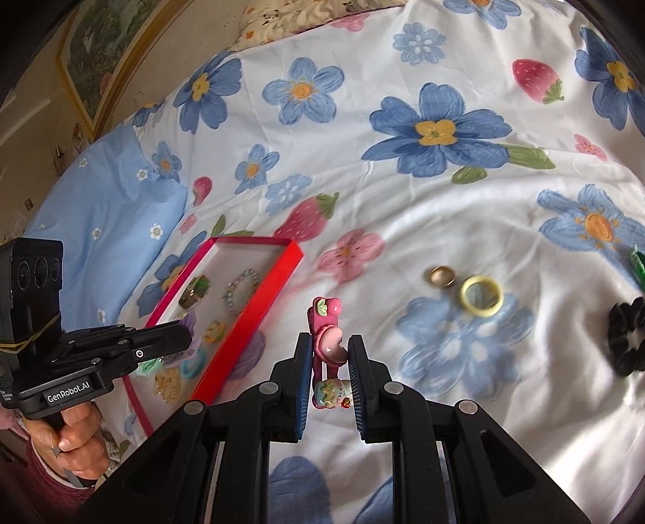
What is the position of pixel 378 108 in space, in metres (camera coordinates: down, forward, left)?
(-0.339, 0.412, -0.103)

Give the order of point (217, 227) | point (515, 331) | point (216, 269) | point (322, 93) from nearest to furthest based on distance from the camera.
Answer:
1. point (515, 331)
2. point (216, 269)
3. point (322, 93)
4. point (217, 227)

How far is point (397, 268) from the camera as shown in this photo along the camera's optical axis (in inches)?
9.37

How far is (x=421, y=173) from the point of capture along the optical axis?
32.4 centimetres

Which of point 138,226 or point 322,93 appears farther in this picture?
point 138,226

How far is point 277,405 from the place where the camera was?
0.249ft

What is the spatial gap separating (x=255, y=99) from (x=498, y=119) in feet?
1.70

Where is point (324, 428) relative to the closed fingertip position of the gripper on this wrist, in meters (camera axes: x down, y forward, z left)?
(0.074, 0.027, 0.003)

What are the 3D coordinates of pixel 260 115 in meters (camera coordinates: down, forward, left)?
(-0.378, 0.480, 0.157)

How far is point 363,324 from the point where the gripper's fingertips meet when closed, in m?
0.09

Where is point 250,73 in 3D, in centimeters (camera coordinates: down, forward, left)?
(-47.1, 41.2, 17.9)

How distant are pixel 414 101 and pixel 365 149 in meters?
0.15

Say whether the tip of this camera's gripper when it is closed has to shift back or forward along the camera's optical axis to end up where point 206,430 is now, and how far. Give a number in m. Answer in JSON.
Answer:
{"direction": "back", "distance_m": 0.068}

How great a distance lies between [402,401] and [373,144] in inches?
18.65

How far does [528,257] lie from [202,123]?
0.75 meters

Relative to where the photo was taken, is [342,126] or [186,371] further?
[342,126]

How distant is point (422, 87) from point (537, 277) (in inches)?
16.85

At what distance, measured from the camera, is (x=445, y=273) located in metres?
0.21

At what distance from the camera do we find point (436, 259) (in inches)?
8.70

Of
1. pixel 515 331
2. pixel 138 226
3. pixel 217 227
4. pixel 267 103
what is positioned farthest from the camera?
pixel 138 226

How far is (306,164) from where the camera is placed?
0.50m

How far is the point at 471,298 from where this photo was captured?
0.18 meters

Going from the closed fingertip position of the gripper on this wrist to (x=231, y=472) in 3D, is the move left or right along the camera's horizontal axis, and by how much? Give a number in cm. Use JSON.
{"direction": "left", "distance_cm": 2.5}

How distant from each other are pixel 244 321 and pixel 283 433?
0.18 m

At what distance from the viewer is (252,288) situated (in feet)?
0.96

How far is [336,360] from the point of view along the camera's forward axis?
0.381 feet

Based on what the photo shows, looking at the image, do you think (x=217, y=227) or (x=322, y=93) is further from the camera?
(x=217, y=227)
